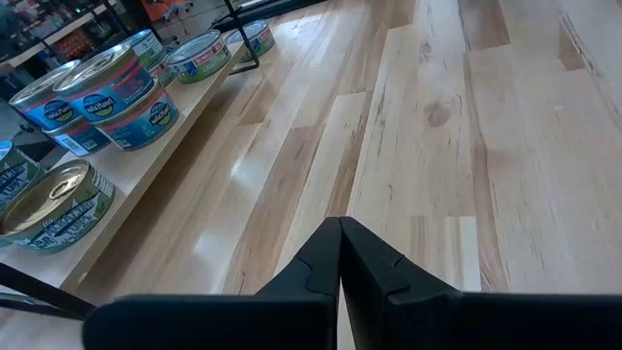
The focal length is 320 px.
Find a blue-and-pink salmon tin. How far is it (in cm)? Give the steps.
Pixel: (109, 82)
Edge pixels: (74, 106), (139, 62)
Size in the image = √((139 - 74)² + (106 - 62)²) = 78 px
Real size ≈ 7.5 cm
Depth = focal length · real size / size in the image = 320 · 7.5 / 78 = 30.8 cm
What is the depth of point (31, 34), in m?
2.546
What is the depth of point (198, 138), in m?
0.410
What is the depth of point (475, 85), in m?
0.287
